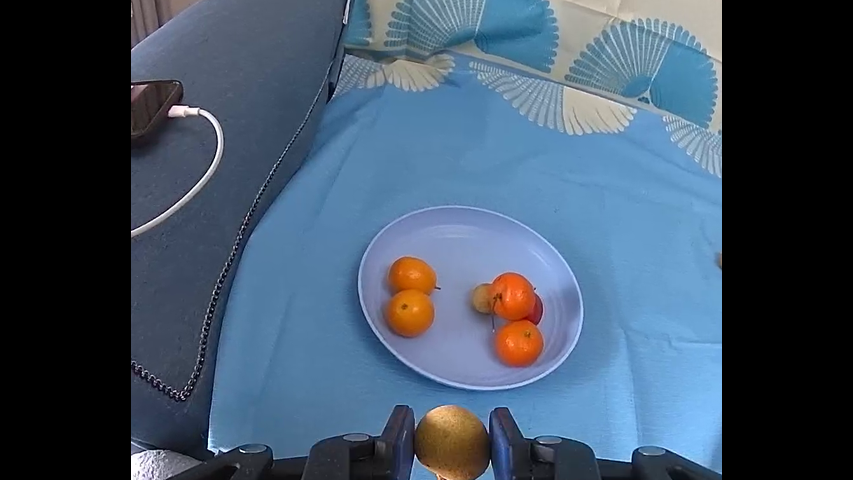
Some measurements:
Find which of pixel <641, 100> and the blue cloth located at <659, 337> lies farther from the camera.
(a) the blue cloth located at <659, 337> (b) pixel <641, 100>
(b) pixel <641, 100>

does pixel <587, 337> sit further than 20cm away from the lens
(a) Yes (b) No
(a) Yes

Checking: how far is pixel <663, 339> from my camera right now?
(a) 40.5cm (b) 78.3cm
(a) 40.5cm

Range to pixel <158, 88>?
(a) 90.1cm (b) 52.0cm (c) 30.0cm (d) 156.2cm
(c) 30.0cm

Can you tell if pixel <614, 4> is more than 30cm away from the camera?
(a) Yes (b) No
(a) Yes

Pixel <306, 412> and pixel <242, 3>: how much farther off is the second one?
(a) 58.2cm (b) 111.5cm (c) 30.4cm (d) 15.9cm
(d) 15.9cm

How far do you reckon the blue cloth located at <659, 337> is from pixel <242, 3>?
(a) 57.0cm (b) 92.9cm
(a) 57.0cm

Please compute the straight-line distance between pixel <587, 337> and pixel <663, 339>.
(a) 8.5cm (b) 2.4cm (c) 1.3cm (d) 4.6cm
(a) 8.5cm

